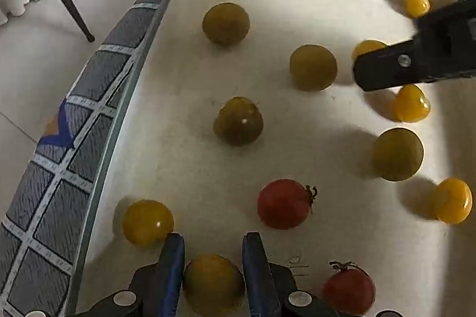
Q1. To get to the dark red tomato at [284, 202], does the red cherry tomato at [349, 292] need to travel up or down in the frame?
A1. up

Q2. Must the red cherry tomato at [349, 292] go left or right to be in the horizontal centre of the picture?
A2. left

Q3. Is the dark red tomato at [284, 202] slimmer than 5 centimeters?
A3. yes

